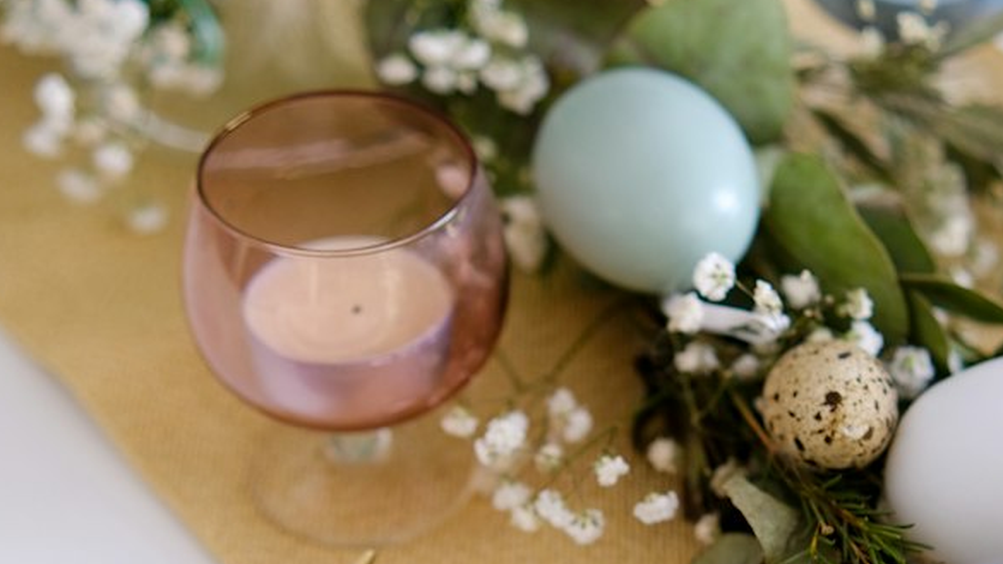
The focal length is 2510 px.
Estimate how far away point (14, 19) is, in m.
0.656
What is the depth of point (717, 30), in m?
0.550
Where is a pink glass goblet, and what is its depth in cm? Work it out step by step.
Pixel: (348, 304)
Endpoints: (328, 93), (369, 540)
Size in the image = sqrt((369 - 328)^2 + (540 - 93)^2) = 449 px
Physical size ≈ 9.1 cm
Depth = focal length * physical size / size in the image = 2510 * 9.1 / 449 = 50.9 cm
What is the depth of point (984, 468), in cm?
46.6
